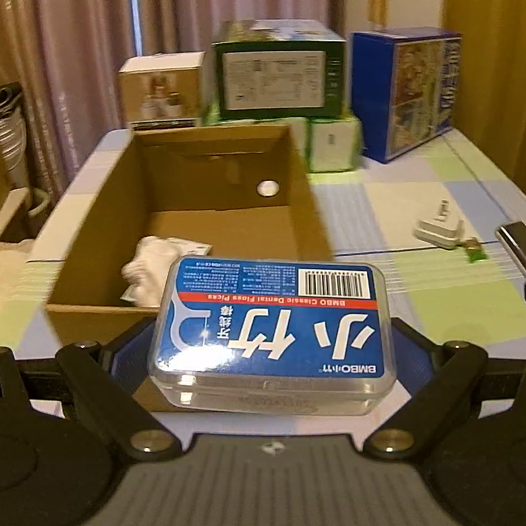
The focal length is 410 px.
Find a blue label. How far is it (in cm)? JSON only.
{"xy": [236, 317], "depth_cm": 13.6}
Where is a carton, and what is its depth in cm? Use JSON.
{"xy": [190, 183], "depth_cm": 57.2}
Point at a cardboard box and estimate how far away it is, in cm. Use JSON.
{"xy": [276, 66], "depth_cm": 59.6}
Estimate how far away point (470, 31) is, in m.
0.79
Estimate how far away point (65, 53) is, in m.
1.44
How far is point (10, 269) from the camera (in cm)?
88.0
